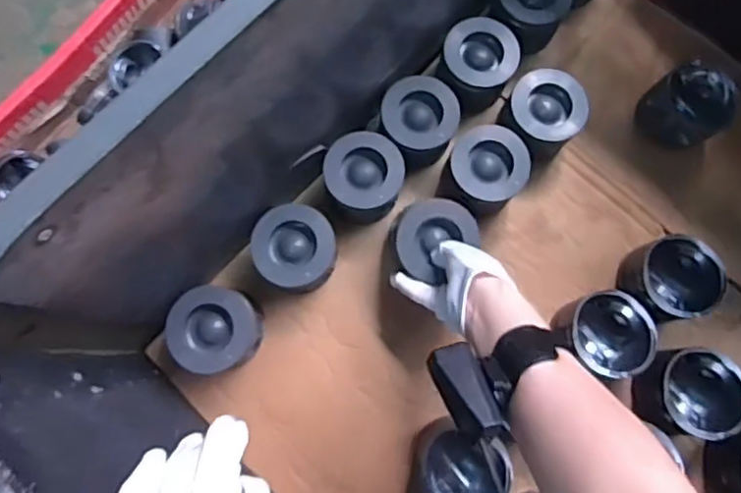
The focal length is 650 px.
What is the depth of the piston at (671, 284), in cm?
71.1
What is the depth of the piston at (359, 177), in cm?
71.2
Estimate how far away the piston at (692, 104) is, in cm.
76.6
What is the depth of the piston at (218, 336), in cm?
68.8
